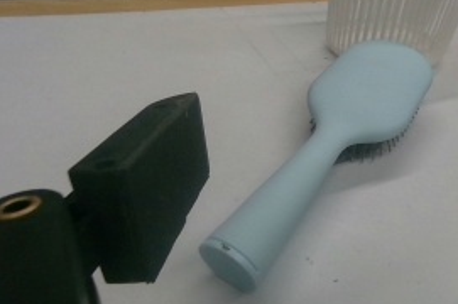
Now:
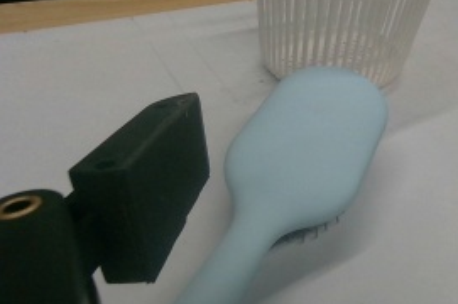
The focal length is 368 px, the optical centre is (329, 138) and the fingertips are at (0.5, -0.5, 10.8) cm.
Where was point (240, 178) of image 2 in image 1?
[319, 103]
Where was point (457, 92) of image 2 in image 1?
out of view
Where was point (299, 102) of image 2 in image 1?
[363, 59]
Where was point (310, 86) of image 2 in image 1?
[370, 51]
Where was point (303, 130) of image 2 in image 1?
[366, 77]
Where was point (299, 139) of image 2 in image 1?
[364, 82]
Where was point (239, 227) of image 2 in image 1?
[318, 135]
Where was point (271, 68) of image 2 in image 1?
[334, 48]
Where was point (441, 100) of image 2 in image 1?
out of view
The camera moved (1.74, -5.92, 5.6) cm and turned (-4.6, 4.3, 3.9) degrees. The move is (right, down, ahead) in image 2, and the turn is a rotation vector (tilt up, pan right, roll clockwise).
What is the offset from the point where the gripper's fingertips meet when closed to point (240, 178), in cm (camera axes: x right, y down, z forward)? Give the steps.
In image 1: (319, 103)
Lens distortion: small
Corrected for the turn = (319, 103) rotated by (4.6, -4.3, -3.9) degrees = (288, 74)
Parallax in y = 74 - 178 = -104 px
Pixels from centre = 74 - 138 = -64 px
Depth = (focal length * move down - pixels from centre * move ahead) / parallax = (368 * (-5.92) - (-64) * 5.6) / (-104) = (-2178.56 - (-358.4)) / (-104) = -1820.16 / (-104) = 17.5 cm
Right of the camera = (x - centre x) * depth / focal length = (240 - 329) * 17.5 / 368 = -4.2 cm
Down from the camera = (y - centre y) * depth / focal length = (178 - 138) * 17.5 / 368 = 1.9 cm
From the fingertips = (right, down, depth) - fingertips = (-4.2, 1.9, 17.5) - (0.5, -0.5, 10.8) = (-4.7, 2.4, 6.7) cm
Between the fingers? no
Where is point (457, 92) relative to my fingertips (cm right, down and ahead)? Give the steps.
In image 1: out of view, so can't triangulate
Depth ≈ 32.5 cm
Right of the camera = (x - centre x) * depth / focal length = (457 - 329) * 32.5 / 368 = 11.3 cm
Down from the camera = (y - centre y) * depth / focal length = (92 - 138) * 32.5 / 368 = -4.1 cm
From the fingertips = (right, down, depth) - fingertips = (11.3, -4.1, 32.5) - (0.5, -0.5, 10.8) = (10.8, -3.6, 21.7) cm
Between the fingers? no
